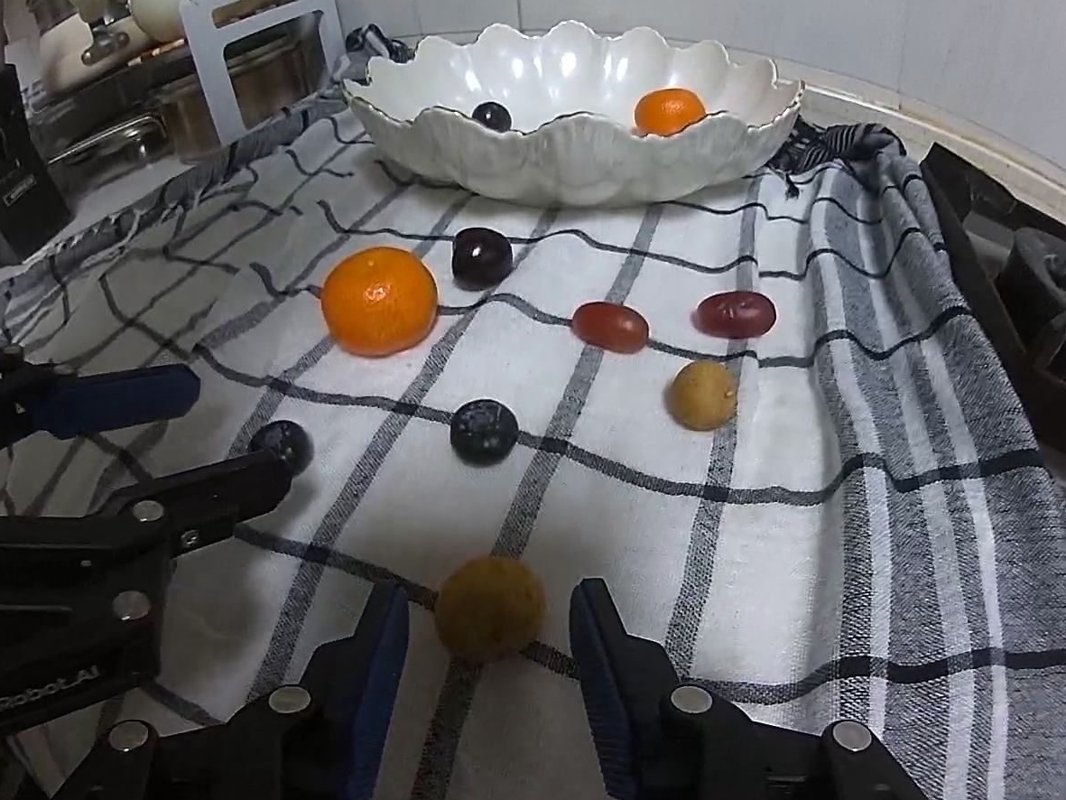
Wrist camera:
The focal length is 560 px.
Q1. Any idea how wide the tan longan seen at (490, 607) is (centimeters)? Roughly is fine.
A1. ~3 centimeters

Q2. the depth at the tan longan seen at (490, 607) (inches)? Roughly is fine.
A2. ~5 inches

